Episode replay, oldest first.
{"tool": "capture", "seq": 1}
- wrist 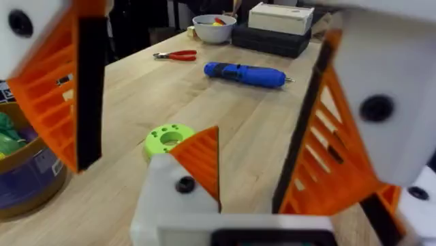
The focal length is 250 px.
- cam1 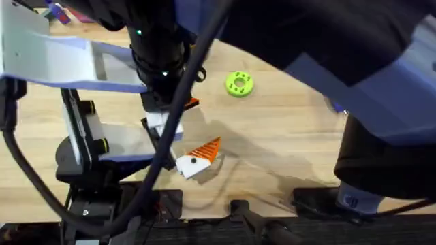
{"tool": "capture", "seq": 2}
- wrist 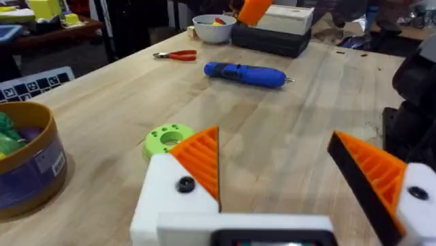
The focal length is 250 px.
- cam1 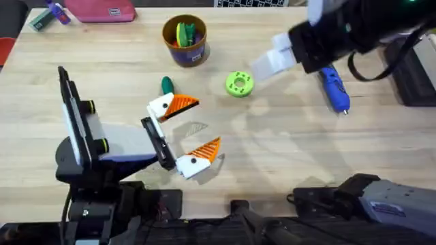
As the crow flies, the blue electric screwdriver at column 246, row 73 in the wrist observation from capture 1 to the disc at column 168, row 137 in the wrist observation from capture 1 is twenty-seven centimetres.
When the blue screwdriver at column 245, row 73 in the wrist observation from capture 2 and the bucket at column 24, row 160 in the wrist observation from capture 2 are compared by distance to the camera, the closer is the bucket.
